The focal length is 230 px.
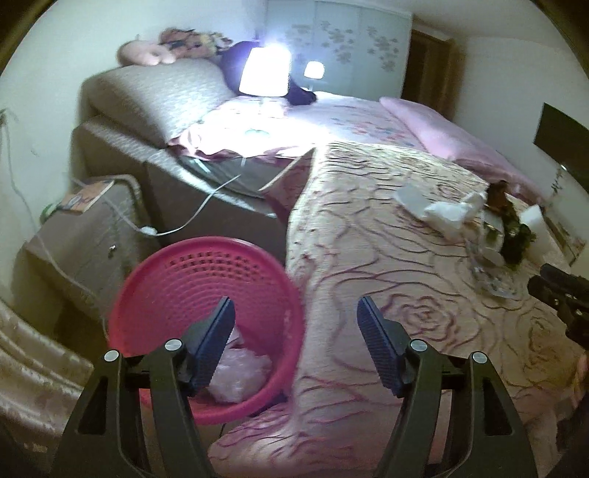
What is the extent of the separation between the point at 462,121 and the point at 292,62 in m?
2.766

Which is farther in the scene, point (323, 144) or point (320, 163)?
point (323, 144)

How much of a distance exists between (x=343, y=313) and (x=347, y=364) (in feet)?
0.115

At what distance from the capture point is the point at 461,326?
138mm

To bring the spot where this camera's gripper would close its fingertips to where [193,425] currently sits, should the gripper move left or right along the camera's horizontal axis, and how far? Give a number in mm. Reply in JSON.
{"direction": "left", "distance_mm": 27}

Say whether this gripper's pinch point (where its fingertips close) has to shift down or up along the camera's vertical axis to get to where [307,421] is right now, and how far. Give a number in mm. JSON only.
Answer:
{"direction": "down", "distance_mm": 63}

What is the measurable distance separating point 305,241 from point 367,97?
3.686 meters

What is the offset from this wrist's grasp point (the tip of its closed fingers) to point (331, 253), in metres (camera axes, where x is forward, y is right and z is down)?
(0.052, 0.030, -0.028)

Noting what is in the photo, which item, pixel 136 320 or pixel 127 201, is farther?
pixel 127 201

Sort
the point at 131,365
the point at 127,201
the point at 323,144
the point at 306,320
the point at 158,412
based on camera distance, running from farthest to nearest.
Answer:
the point at 127,201, the point at 323,144, the point at 306,320, the point at 131,365, the point at 158,412

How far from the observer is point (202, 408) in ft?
0.580

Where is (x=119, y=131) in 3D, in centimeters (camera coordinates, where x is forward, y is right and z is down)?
(61.9, -69.7, -45.0)

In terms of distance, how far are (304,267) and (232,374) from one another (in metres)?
0.165

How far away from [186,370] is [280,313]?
7.79 inches

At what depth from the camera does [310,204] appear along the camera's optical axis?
0.267m

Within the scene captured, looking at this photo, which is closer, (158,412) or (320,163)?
(158,412)

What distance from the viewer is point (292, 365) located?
0.554 ft

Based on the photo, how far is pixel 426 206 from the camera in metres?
0.249

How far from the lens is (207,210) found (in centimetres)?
77.4

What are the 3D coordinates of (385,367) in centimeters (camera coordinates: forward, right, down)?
(7.4, 3.5, 4.7)

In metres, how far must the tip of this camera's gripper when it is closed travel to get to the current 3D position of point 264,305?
0.169

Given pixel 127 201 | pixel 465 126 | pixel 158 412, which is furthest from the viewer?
pixel 465 126

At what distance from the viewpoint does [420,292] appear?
0.526 ft

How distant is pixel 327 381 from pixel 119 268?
0.843m

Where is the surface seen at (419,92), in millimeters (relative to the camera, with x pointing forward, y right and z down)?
(2987, 2257, -2763)

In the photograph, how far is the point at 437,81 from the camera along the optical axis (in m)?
2.547

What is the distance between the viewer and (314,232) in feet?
0.709
